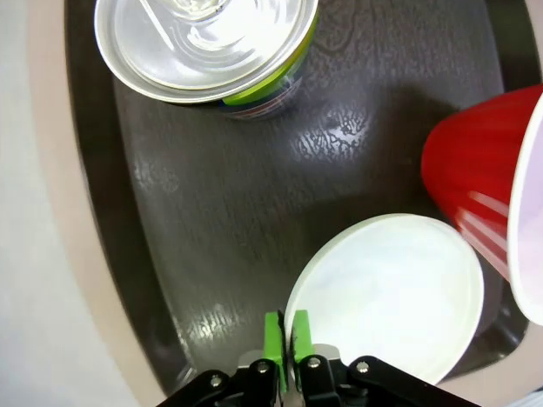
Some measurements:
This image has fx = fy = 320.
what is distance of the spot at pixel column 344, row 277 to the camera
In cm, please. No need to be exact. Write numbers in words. Fifteen centimetres
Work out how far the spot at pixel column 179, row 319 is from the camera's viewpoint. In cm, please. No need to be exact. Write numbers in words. Twenty-one centimetres
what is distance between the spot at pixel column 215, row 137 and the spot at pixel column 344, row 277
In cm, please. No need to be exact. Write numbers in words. Ten centimetres
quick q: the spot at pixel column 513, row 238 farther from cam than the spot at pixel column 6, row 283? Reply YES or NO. NO
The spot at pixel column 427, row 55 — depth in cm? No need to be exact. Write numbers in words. Sixteen centimetres
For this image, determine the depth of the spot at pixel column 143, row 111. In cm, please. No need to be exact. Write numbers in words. Seventeen centimetres
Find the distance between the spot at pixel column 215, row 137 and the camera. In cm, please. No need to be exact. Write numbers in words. Seventeen centimetres
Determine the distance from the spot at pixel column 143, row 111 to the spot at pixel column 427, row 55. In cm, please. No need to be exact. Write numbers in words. Seventeen centimetres
